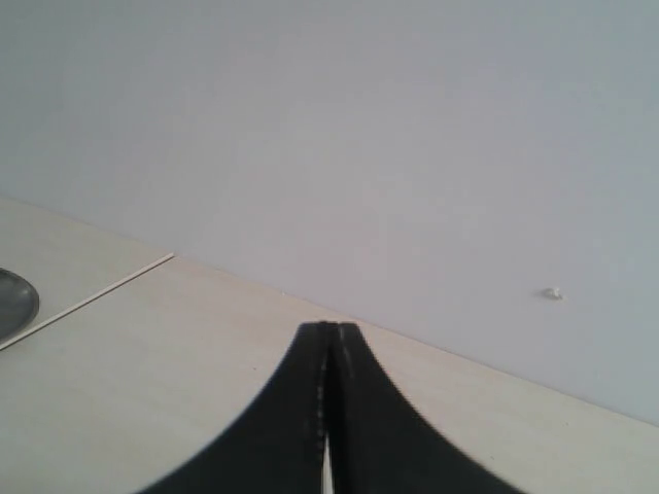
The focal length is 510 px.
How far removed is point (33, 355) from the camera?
0.475m

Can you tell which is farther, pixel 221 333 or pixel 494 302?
pixel 494 302

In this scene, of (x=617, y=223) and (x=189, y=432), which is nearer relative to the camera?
(x=189, y=432)

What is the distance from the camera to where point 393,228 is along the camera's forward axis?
0.654 meters

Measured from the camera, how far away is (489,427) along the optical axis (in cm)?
55.3

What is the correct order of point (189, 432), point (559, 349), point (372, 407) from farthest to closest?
point (559, 349) → point (189, 432) → point (372, 407)

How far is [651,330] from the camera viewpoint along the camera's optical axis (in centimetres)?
61.0

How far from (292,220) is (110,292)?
0.242m

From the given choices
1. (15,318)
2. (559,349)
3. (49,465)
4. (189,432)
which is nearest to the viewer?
(49,465)

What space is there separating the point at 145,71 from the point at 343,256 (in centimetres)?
35.8

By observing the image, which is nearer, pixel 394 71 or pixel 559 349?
pixel 394 71

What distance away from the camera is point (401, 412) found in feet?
0.260

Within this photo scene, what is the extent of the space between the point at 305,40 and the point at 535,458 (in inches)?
20.53

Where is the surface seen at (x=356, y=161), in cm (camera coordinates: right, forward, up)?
(3.7, 63.6, 7.9)

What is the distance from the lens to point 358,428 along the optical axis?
7.4 cm

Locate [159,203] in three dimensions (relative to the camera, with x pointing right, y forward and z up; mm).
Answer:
(-244, 735, 30)

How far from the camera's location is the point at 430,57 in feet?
1.879

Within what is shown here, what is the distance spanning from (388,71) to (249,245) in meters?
0.304

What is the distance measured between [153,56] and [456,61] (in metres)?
0.383

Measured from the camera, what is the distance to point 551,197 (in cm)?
59.2

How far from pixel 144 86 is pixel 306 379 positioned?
2.205 feet

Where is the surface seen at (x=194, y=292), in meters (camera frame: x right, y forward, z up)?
(-0.176, 0.669, -0.091)

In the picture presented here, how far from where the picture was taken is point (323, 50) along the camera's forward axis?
1.973 ft
